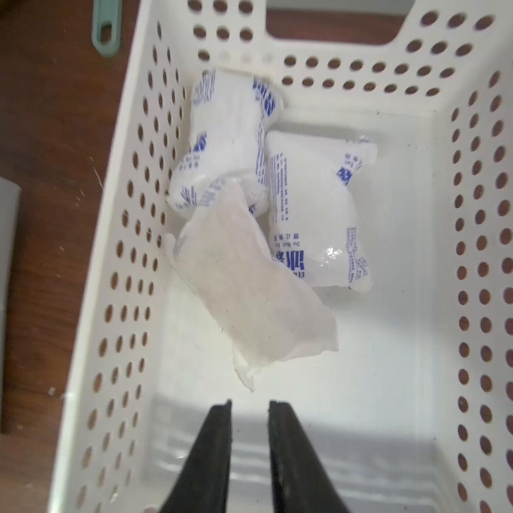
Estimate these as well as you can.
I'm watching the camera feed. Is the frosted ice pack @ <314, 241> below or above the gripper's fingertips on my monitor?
above
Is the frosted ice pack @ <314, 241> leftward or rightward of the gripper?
right
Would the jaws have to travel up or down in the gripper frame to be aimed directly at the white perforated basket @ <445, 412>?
down
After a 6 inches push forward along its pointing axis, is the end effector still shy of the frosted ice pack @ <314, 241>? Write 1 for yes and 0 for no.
0
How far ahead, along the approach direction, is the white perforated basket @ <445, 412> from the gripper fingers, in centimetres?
approx. 6.2 centimetres
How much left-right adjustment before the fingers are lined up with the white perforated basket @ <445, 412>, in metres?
0.132 metres to the right
